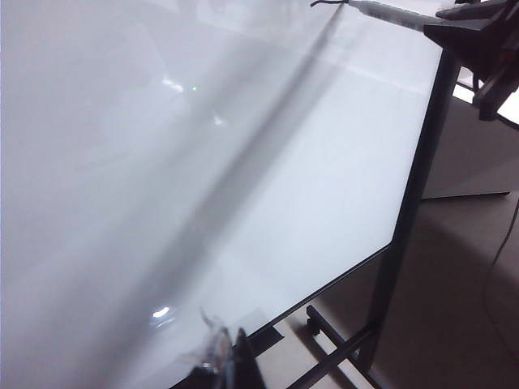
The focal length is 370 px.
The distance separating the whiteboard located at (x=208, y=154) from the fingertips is 0.295 m.
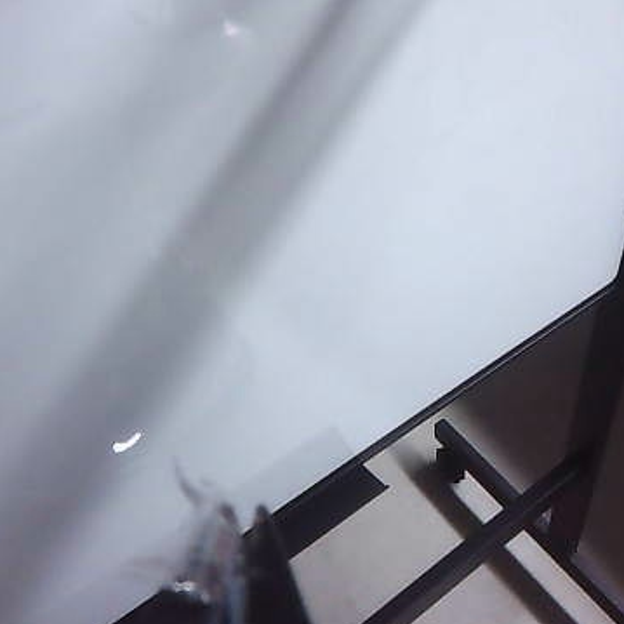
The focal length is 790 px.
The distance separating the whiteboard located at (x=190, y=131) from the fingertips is 0.293 m.
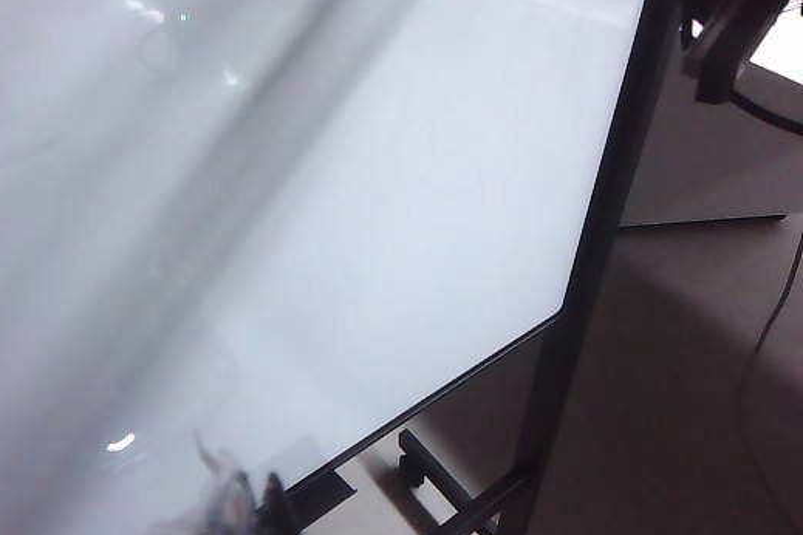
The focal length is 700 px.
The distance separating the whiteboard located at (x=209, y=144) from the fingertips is 0.295 m.
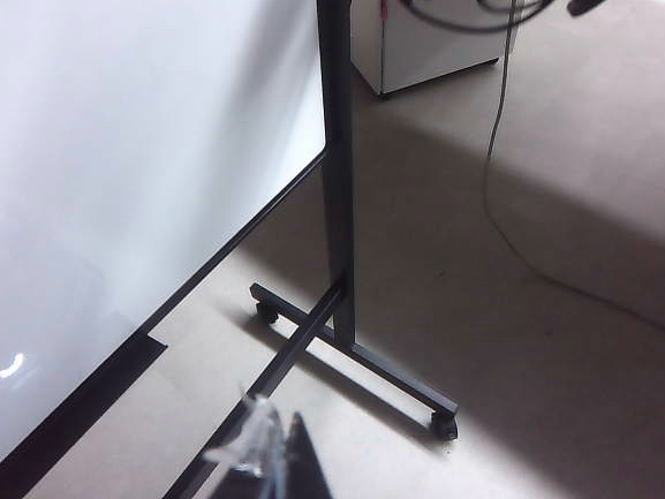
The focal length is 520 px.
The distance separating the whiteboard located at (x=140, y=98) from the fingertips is 0.350 m.
